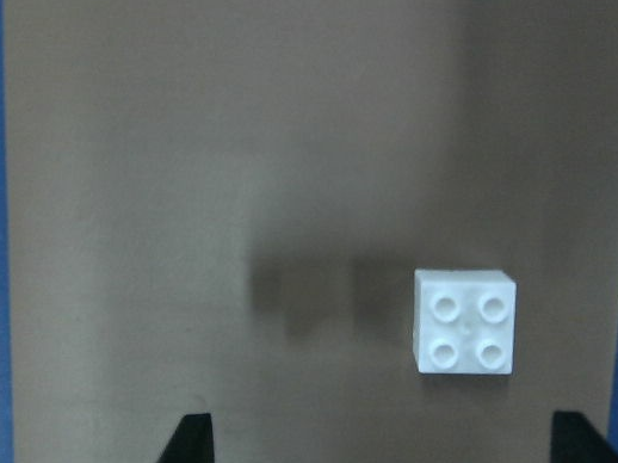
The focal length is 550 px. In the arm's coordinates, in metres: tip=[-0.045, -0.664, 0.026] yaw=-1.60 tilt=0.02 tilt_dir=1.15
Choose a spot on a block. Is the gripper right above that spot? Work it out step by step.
Block: pixel (464, 307)
Where the gripper would land: (380, 381)
Error right in the picture ≈ 0.027 m
Error up in the picture ≈ 0.028 m
Picture right, in the arm's axes = (cos(yaw), sin(yaw)) = (cos(-1.60), sin(-1.60)) = (-0.029, -1.000)
Picture up, in the arm's axes = (-sin(yaw), cos(yaw)) = (1.000, -0.029)
Move = error right * picture right + error up * picture up = 0.027 * (-0.029, -1.000) + 0.028 * (1.000, -0.029) = (0.027, -0.028) m
New position = tip + move = (-0.045, -0.664) + (0.027, -0.028) = (-0.018, -0.692) m
Distance to move = sqrt(0.027^2 + (-0.028)^2) = 0.039 m
Lined up (within 0.02 m)? 0.039 >= 0.02, so no
